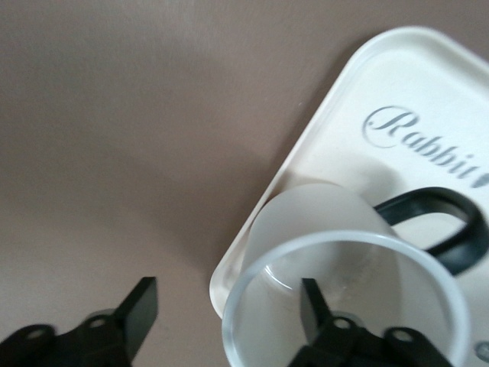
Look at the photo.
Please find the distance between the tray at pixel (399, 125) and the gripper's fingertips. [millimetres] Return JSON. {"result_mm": 143}
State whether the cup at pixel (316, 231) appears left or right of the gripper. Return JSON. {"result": "right"}
